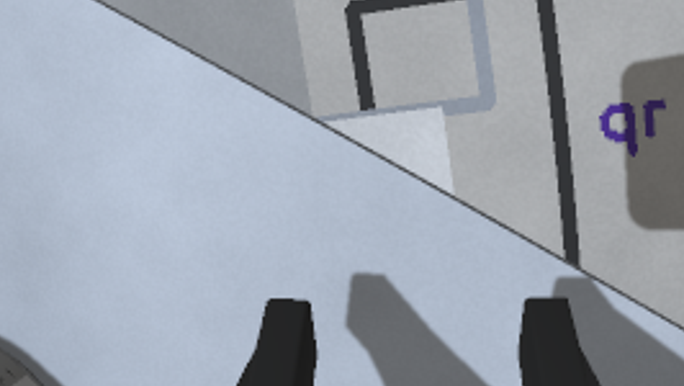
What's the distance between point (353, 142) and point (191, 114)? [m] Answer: ~0.029 meters
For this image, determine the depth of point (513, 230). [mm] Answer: ~110 millimeters
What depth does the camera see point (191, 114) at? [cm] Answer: ~11.8 centimeters
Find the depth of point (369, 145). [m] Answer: ~0.114 meters
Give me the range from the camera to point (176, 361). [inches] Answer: ~5.2 inches
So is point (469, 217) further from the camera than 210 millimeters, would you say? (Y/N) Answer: N
